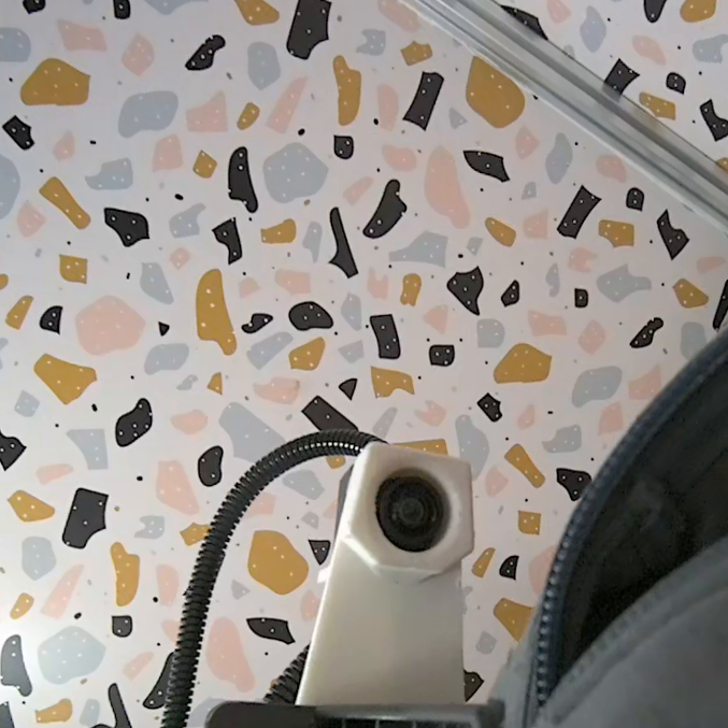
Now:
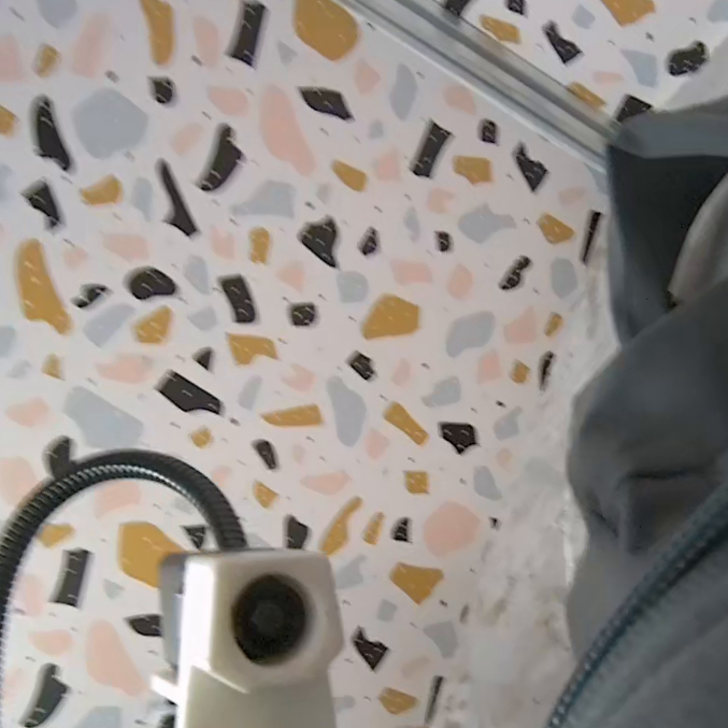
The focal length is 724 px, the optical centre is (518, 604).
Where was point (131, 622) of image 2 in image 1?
[250, 622]
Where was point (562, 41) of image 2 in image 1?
[717, 119]
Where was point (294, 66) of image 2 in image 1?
[461, 130]
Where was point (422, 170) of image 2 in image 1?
[568, 230]
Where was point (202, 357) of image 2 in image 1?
[346, 386]
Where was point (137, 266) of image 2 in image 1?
[300, 299]
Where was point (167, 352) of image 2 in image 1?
[316, 378]
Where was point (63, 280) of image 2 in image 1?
[236, 307]
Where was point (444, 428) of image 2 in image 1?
[561, 473]
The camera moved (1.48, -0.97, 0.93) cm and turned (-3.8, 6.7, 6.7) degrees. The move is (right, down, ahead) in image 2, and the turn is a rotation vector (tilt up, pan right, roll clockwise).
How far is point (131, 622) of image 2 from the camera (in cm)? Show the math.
In image 1: (250, 622)
Lens distortion: small
Without the rotation = (250, 622) rotated by (3.8, -6.7, -6.7) degrees = (151, 612)
Disparity in x = 151 - 131 = 20 px
Pixels from centre = 151 - 518 = -367 px
Depth = (focal length * move right - pixels from centre * move ahead) / disparity = (724 * 1.48 - (-367) * 0.93) / 20 = (1071.52 - (-341.31)) / 20 = 1412.83 / 20 = 70.6 cm
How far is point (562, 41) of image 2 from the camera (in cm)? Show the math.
In image 1: (717, 119)
Lens distortion: small, but non-square pixels can throw off triangulation
Depth: about 66.6 cm
